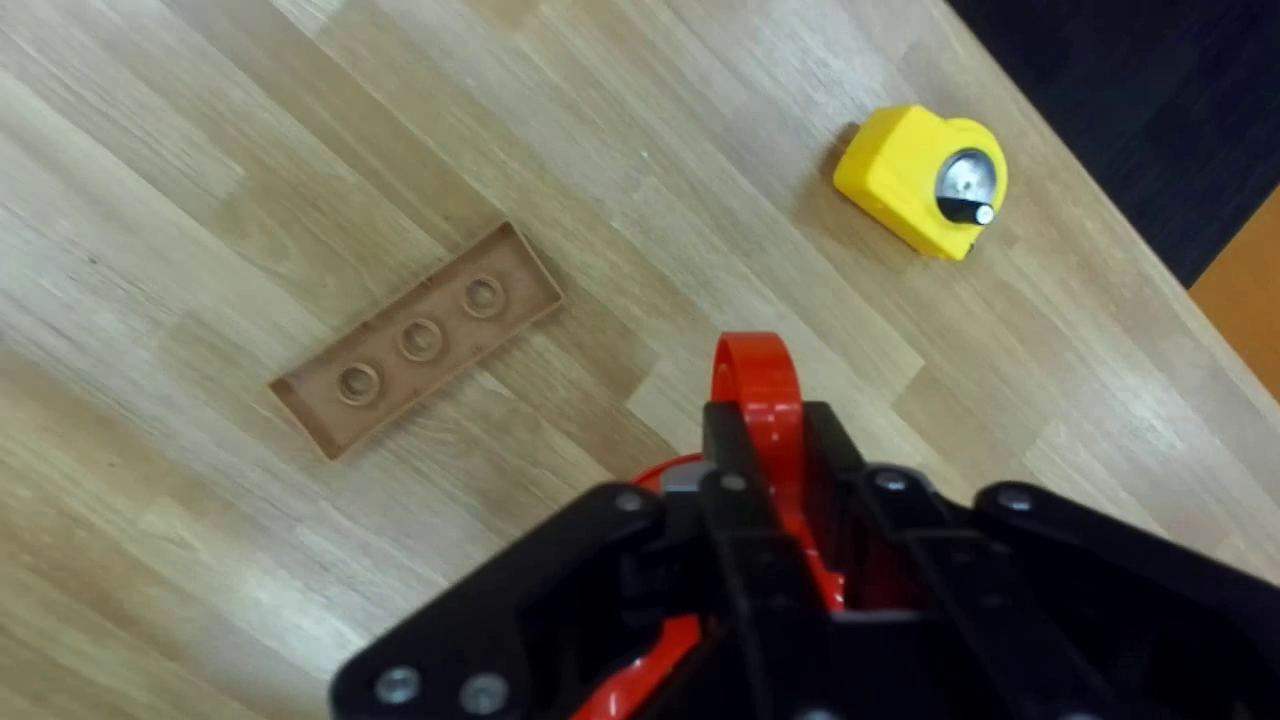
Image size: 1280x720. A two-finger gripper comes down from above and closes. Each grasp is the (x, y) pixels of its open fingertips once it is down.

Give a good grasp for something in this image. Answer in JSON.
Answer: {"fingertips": [[869, 247], [956, 103]]}

